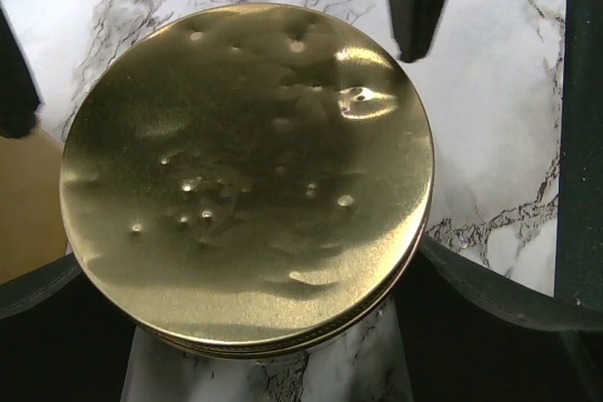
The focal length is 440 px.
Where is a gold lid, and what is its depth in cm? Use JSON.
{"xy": [247, 173], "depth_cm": 9.1}
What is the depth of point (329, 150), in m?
0.09
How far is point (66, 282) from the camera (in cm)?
8.8
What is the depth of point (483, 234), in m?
0.15
